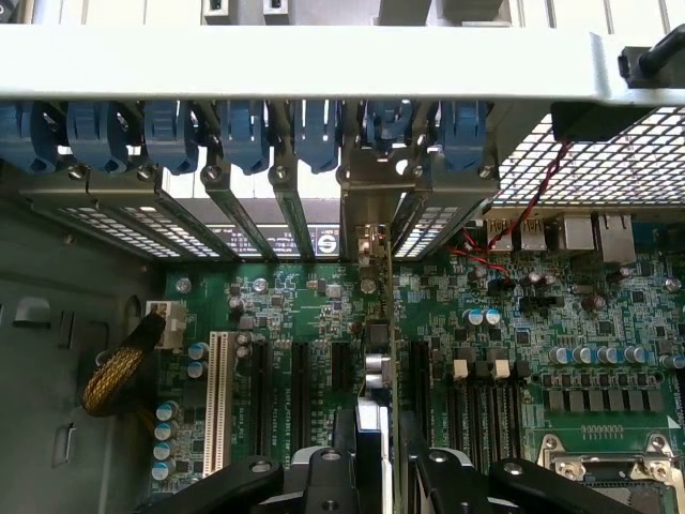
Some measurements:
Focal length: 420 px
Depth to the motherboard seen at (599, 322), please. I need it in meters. Approx. 0.227 meters
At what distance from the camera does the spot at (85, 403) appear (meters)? Approx. 0.155 meters
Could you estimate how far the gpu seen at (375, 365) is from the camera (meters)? Approx. 0.152 meters
